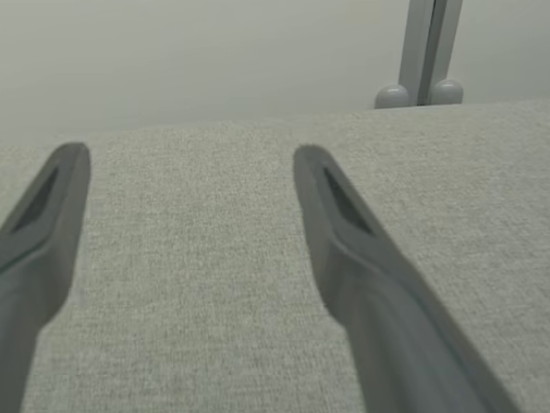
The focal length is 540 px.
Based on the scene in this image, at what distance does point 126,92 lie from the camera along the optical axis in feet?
2.107

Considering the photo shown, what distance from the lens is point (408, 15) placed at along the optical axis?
0.629 m

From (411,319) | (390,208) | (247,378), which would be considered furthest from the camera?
(390,208)

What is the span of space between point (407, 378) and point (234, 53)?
0.601m

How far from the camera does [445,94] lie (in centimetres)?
70.3

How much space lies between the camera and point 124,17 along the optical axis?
58.3 cm

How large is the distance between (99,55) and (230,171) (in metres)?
0.393

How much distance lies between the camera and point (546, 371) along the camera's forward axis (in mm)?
199

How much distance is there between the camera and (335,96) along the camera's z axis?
0.681 m

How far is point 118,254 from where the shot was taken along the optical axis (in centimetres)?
24.3

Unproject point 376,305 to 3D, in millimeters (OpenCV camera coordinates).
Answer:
(13, 12, 74)

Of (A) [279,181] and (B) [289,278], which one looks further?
(A) [279,181]

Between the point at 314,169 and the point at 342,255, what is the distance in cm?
2.0

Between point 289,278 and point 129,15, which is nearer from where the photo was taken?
point 289,278

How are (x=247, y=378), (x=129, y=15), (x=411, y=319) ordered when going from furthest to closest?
(x=129, y=15) → (x=247, y=378) → (x=411, y=319)

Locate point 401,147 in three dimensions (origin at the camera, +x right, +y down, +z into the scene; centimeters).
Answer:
(7.2, -3.5, 31.9)

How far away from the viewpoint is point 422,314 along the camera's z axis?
71 mm

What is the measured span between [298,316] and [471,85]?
23.06 inches

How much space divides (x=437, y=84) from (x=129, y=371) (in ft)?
1.985

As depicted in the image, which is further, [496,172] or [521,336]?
[496,172]

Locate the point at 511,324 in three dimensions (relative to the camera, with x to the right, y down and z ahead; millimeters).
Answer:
(85, 42, 215)

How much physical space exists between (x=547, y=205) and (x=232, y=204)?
148 mm

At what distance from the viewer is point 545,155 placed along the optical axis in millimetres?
310
